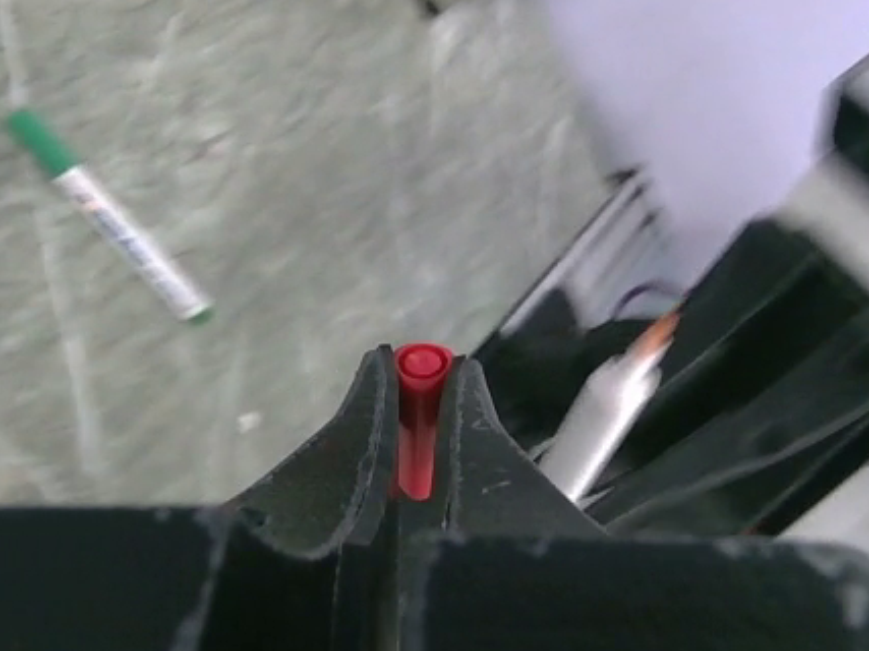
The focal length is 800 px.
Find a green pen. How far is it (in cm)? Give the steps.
Position in the image: (53, 157)
Edge pixels: (13, 115), (205, 320)
Apparent size = sqrt((205 - 13)**2 + (320 - 115)**2) = 281 px
Real size ~ 12.4 cm
Distance = focal length * real size / apparent size = 800 * 12.4 / 281 = 35.3 cm
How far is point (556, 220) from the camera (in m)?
0.65
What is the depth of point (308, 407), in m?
0.43
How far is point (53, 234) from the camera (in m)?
0.34
